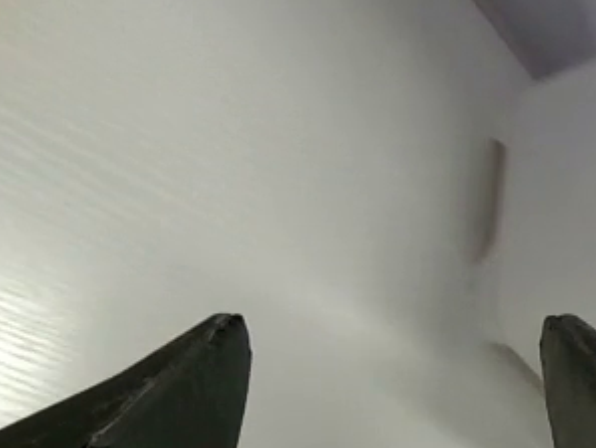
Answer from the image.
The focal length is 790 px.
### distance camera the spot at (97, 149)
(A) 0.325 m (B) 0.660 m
A

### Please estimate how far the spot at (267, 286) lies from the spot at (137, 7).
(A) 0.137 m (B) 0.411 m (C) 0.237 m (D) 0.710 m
A

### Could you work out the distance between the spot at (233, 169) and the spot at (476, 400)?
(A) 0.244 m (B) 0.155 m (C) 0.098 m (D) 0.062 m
A

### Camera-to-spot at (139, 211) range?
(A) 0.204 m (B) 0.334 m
B

